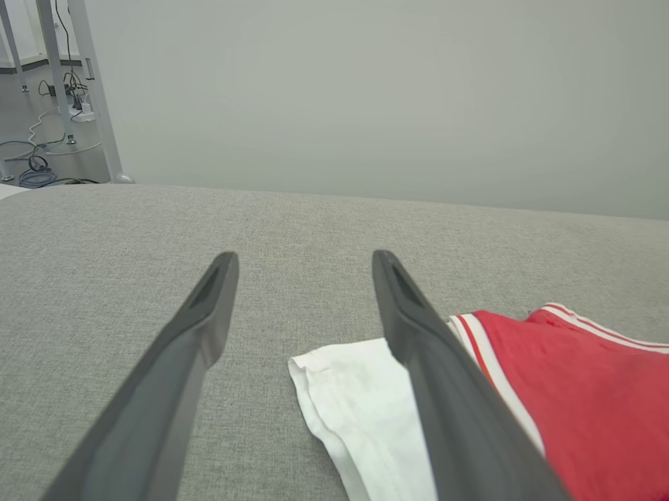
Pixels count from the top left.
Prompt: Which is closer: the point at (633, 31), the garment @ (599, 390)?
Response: The garment @ (599, 390)

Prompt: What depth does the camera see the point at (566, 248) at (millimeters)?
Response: Roughly 373mm

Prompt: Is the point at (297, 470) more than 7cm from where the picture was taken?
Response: Yes

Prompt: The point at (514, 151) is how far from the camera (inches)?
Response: Roughly 24.7in

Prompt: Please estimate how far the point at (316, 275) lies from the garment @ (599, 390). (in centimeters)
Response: Roughly 18.8cm

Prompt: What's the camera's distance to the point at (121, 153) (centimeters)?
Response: Roughly 60.1cm

